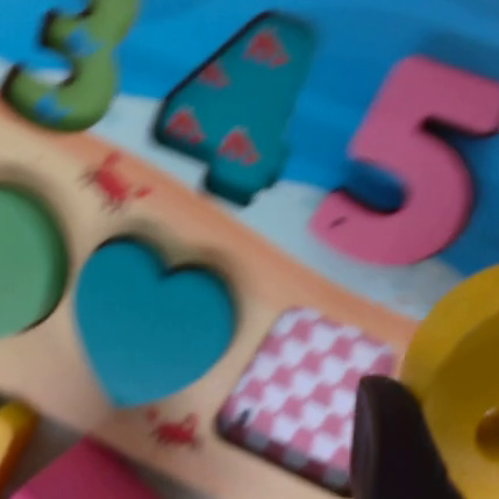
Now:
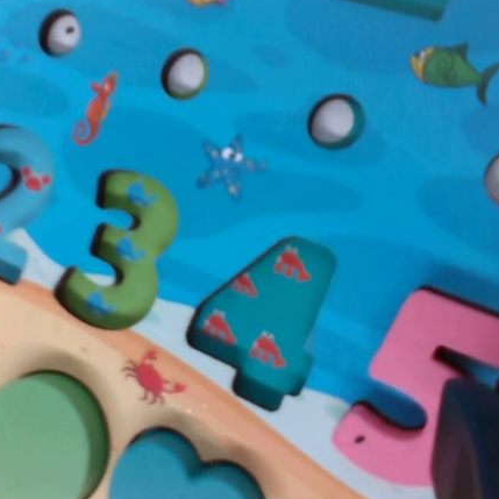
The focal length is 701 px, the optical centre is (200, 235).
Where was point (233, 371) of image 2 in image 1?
[203, 168]
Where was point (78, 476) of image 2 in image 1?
[38, 292]
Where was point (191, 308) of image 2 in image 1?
[156, 103]
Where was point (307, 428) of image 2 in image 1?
[283, 221]
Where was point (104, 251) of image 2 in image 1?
[52, 44]
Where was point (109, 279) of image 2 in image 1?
[60, 77]
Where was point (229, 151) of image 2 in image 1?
out of view
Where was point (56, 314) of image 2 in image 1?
[1, 121]
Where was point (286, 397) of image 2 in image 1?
[260, 190]
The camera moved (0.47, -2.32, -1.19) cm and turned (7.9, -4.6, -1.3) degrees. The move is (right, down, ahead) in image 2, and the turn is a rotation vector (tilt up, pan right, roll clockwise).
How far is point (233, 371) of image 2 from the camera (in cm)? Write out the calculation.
Same point in image 1: (203, 168)
Lens distortion: small
Corrected for the turn = (203, 168) rotated by (-7.9, 4.6, 1.3) degrees = (260, 266)
Shift in y = 266 − 371 = -105 px
Pixels from centre = 266 − 235 = 31 px
Depth = (focal length × move down − pixels from centre × move ahead) / shift = (701 × (-2.32) − 31 × (-1.19)) / (-105) = (-1626.32 − (-36.89)) / (-105) = -1589.43 / (-105) = 15.1 cm
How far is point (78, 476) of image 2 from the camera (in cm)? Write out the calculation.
Same point in image 1: (38, 292)
Lens distortion: small
Corrected for the turn = (38, 292) rotated by (-7.9, 4.6, 1.3) degrees = (91, 386)
Shift in y = 386 − 476 = -90 px
Pixels from centre = 386 − 235 = 151 px
Depth = (focal length × move down − pixels from centre × move ahead) / shift = (701 × (-2.32) − 151 × (-1.19)) / (-90) = (-1626.32 − (-179.69)) / (-90) = -1446.63 / (-90) = 16.1 cm
